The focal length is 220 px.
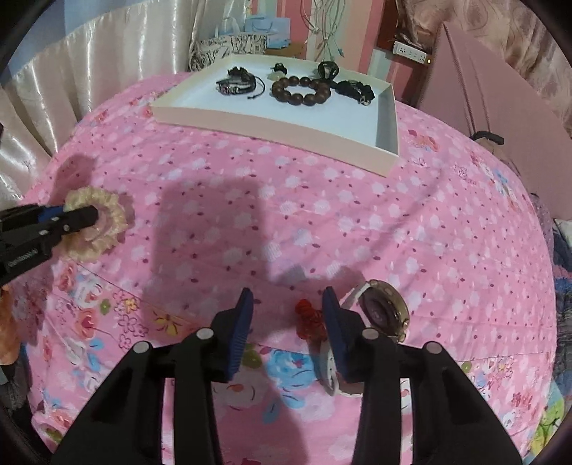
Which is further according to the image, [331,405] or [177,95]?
[177,95]

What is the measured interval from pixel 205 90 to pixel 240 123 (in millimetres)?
173

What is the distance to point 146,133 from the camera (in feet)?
0.801

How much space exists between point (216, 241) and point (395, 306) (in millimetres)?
142

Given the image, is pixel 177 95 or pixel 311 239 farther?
pixel 177 95

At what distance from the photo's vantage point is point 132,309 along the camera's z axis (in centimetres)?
13.9

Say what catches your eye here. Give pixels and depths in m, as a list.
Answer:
- watch [384, 311]: 0.130 m

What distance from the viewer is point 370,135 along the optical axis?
25.9 centimetres

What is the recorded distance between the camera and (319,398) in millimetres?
119

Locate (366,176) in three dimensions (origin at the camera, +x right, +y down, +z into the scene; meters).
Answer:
(0.086, -0.063, 0.221)

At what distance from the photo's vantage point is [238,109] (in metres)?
0.273

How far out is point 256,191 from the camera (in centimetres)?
20.1

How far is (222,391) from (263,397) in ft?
0.093

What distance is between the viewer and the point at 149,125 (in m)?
0.254

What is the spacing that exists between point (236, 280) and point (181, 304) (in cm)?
4.8

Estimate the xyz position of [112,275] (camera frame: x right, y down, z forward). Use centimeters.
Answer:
(-15.7, 3.7, 15.0)

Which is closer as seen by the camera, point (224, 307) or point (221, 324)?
point (221, 324)

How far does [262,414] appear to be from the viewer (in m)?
0.112
